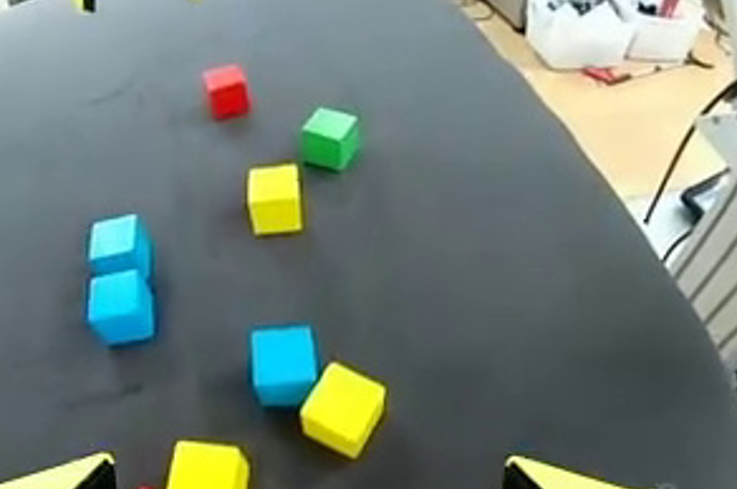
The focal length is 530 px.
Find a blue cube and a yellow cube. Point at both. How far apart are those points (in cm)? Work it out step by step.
Blue cube: pixel (286, 371), depth: about 25.3 cm
Yellow cube: pixel (341, 412), depth: about 23.8 cm
Offset across the image: about 3.1 cm
Depth offset = 25.3 - 23.8 = 1.5 cm
Distance = sqrt(offset across the image^2 + depth offset^2) = sqrt(3.1^2 + 1.5^2) = 3.4 cm
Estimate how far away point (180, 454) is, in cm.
23.1
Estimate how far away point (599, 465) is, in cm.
23.6
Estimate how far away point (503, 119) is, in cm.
39.9
